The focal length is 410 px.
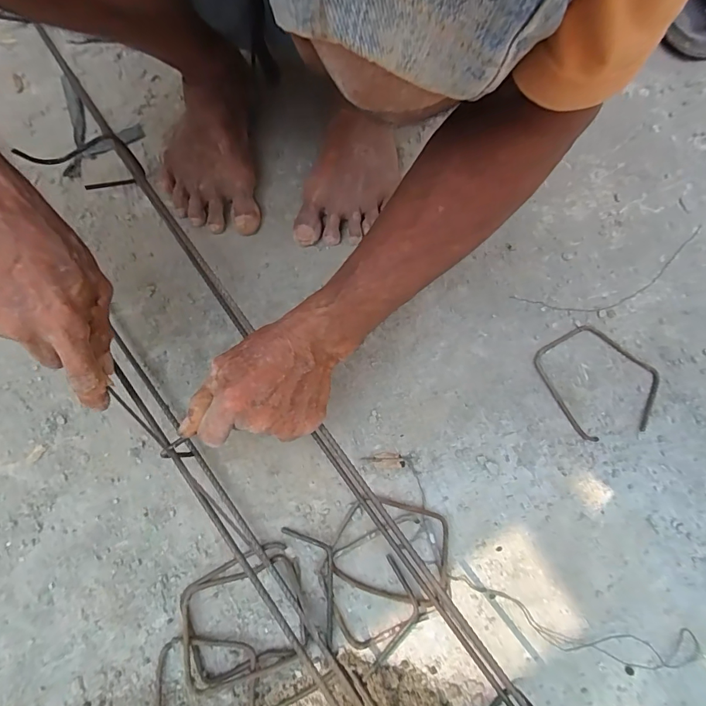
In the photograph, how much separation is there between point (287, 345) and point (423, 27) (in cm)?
21.0

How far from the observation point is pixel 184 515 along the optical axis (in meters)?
0.365

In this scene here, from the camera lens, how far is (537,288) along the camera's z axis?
440mm

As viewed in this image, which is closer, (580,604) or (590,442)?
(580,604)

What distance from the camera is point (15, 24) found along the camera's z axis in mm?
532

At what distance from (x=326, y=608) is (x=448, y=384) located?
0.738 ft

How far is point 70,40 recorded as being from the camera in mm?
524

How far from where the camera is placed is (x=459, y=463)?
387 millimetres

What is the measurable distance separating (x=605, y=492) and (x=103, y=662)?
452 mm

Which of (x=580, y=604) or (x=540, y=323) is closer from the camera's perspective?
(x=580, y=604)

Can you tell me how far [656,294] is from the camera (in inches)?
17.54

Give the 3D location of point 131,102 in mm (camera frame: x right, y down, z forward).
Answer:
(-269, -305, 504)

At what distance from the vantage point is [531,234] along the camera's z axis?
1.517 feet

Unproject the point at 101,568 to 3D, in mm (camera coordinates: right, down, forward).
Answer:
(-213, 182, 351)

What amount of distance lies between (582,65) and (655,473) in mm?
364

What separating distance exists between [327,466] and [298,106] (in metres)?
0.405

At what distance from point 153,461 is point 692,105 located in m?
0.762

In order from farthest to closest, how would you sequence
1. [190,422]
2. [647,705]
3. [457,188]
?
[647,705]
[190,422]
[457,188]

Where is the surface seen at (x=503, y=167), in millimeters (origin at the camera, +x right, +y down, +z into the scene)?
(93, -114, 255)

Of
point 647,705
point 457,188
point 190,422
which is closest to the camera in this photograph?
point 457,188

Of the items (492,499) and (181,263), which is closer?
(492,499)

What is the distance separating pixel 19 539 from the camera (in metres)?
0.355

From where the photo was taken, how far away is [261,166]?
1.549ft
